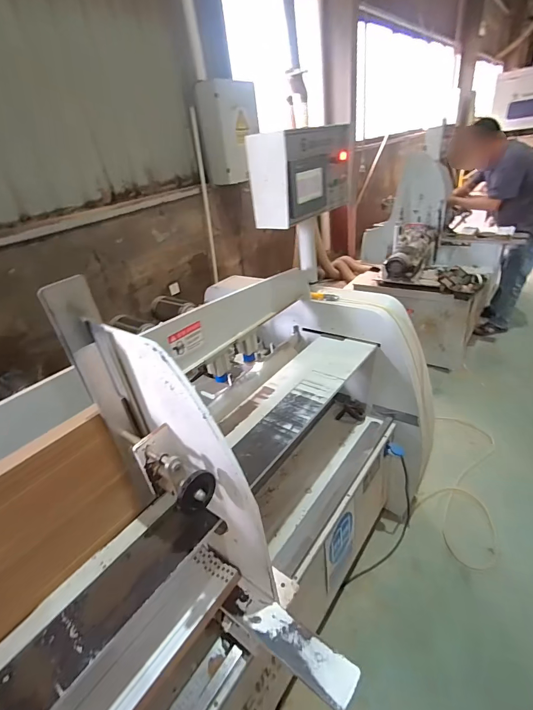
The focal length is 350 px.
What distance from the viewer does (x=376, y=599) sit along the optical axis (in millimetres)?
1267

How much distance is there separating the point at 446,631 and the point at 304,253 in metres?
1.40

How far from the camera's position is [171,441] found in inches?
26.02

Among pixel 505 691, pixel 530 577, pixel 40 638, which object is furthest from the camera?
pixel 530 577

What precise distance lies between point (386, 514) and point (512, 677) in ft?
1.97

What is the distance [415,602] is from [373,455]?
0.56 m

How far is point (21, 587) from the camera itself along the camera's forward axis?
2.062 feet

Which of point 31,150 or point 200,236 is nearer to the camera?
point 31,150

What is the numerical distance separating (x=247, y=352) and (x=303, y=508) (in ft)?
1.66

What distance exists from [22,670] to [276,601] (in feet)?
1.50

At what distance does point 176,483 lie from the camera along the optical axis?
612mm

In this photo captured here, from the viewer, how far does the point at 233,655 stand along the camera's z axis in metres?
0.78

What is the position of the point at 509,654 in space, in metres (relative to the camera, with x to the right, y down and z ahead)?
(0.773, 0.953, 1.128)

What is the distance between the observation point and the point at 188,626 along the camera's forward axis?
0.72 metres

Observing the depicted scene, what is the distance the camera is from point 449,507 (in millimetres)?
1540

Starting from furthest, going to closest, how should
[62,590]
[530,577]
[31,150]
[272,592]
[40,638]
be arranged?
[31,150]
[530,577]
[272,592]
[62,590]
[40,638]

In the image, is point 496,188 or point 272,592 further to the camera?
point 496,188

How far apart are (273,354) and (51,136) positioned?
6.357 ft

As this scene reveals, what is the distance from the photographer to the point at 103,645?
1.871 feet

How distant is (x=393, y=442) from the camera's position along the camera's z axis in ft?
4.43

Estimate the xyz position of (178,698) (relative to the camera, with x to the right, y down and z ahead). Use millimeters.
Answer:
(-185, 720, 742)

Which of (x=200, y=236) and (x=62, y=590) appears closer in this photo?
(x=62, y=590)

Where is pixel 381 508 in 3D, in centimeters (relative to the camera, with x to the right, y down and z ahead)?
(49.8, 66.4, 153.1)
